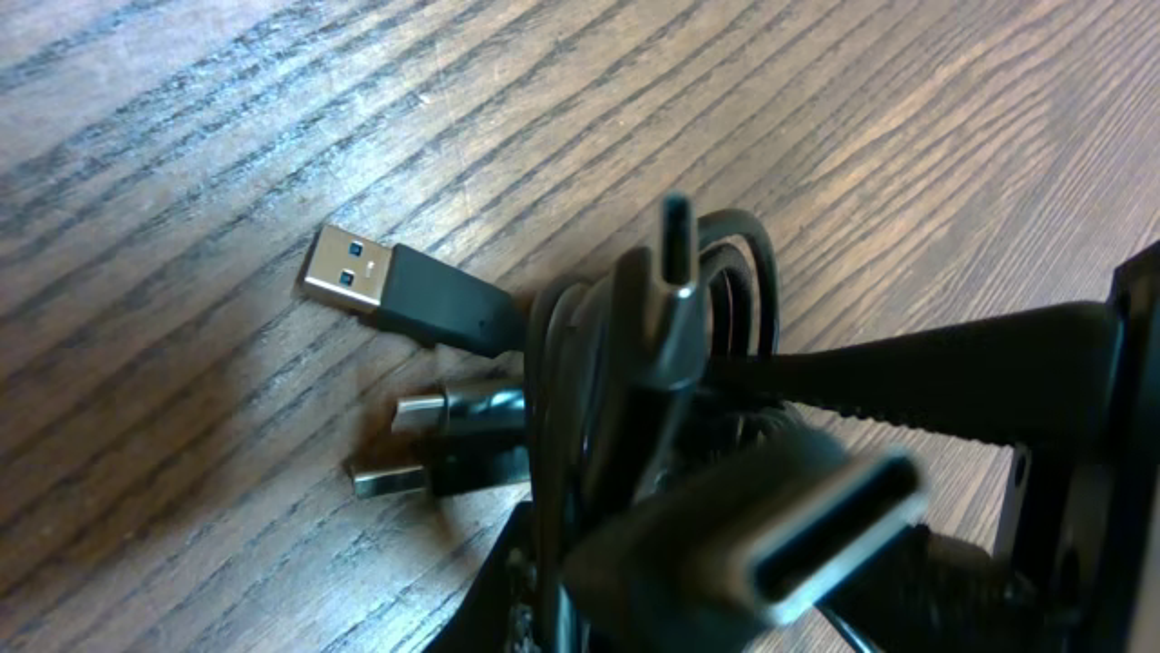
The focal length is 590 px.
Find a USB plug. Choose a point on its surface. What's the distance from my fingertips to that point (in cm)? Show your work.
Where the fingertips would meet: at (576, 536), depth ≈ 9.5 cm
USB plug: at (421, 300), depth ≈ 11.1 cm
Forward = object depth - fingertip depth = 11.1 - 9.5 = 1.6 cm
Right of the fingertips ≈ -2.9 cm
Down from the fingertips ≈ -3.9 cm
Total distance = √(forward² + right² + down²) = √(1.6² + (-2.9)² + (-3.9)²) = 5.1 cm
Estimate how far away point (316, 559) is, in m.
0.11
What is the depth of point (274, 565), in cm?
10.5
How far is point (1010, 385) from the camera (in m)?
0.09
